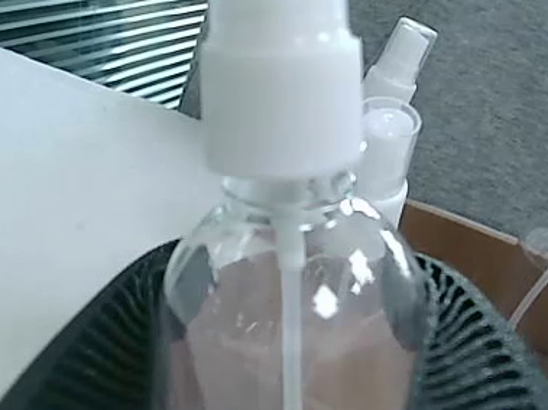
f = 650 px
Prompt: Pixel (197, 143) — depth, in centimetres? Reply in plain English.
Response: The camera is separated from pixel (197, 143) by 47.7 centimetres.

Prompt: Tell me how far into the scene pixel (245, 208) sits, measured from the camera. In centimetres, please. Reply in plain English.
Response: Pixel (245, 208) appears at a camera distance of 9.6 centimetres.

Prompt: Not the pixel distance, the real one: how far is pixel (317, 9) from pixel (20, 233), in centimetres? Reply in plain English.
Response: The 3D distance between pixel (317, 9) and pixel (20, 233) comes to 31.2 centimetres.

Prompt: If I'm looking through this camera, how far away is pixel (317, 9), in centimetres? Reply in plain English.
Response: From the viewpoint of this photo, pixel (317, 9) is 8.1 centimetres away.

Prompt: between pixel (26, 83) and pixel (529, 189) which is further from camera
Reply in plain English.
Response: Of pixel (26, 83) and pixel (529, 189), the one farther from the camera is pixel (26, 83).

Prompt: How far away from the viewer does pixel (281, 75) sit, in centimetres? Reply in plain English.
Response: The estimated depth of pixel (281, 75) from the camera is 8.3 centimetres.

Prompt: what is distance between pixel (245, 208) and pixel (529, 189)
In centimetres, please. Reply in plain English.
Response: distance from pixel (245, 208) to pixel (529, 189) is roughly 34.5 centimetres

